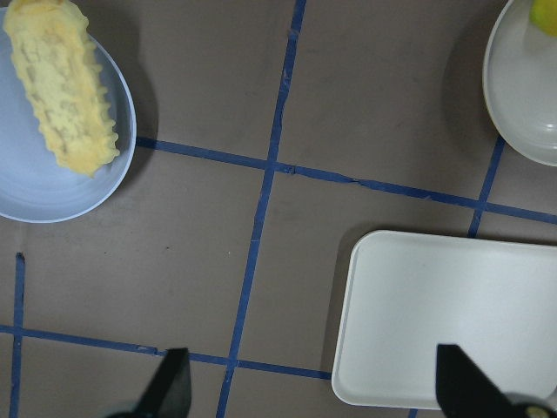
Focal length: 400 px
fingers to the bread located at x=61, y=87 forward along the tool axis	7.9 in.
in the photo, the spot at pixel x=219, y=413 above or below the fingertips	Below.
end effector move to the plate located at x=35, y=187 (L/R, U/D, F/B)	Left: 10.5 in, up: 2.0 in, forward: 10.4 in.
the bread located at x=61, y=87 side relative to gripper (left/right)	Left.
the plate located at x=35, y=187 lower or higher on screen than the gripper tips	Higher.
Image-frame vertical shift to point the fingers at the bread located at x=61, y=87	Up.
